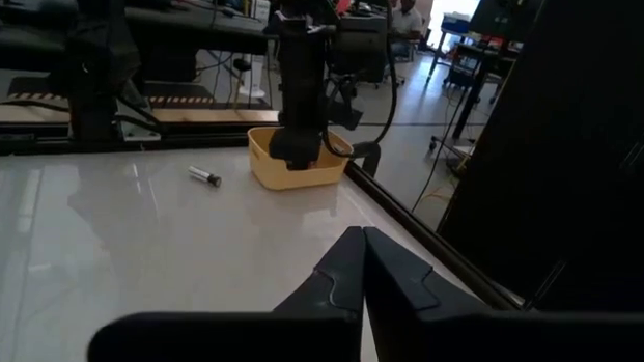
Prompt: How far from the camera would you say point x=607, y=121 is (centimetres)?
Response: About 113.0 centimetres.

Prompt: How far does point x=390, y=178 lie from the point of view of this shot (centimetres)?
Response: About 249.1 centimetres.

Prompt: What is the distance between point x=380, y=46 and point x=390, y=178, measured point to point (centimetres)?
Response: About 214.7 centimetres.

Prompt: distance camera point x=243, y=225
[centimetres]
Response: About 42.1 centimetres.

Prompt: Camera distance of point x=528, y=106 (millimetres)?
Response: About 1288 millimetres.

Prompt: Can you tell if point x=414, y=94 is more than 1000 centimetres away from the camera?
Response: No.

